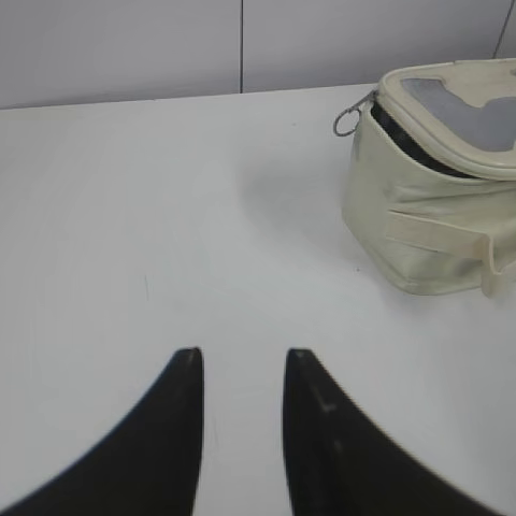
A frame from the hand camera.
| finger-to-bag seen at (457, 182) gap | 29.3 centimeters |
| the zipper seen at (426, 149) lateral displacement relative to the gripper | Right: 13.2 centimeters |
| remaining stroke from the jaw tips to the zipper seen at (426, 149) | 27.2 centimeters |
